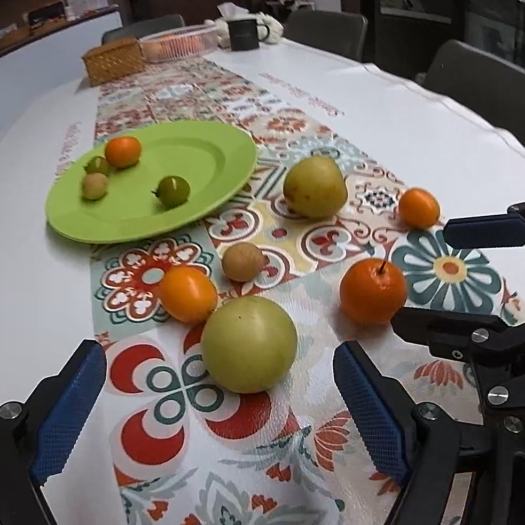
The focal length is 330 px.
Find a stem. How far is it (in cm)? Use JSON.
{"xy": [382, 268], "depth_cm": 16.5}
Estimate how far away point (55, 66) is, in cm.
147.8
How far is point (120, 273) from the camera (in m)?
0.241
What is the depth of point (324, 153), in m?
0.322
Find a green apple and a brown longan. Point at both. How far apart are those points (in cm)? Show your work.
Green apple: pixel (249, 342), depth ≈ 14.3 cm
Brown longan: pixel (242, 262), depth ≈ 20.3 cm
Gap across the image ≈ 3.5 cm
Depth gap = 20.3 − 14.3 = 6.0 cm
Distance = √(gap across the image² + depth gap²) = √(3.5² + 6.0²) = 6.9 cm
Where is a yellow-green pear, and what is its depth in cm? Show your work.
Location: (314, 187)
Opposite edges: (307, 157), (321, 221)
Span in pixels = √((321 − 307)² + (221 − 157)²) = 66 px
True span ≈ 4.8 cm
Depth = focal length × true span ÷ span in pixels = 330 × 4.8 ÷ 66 = 24.0 cm
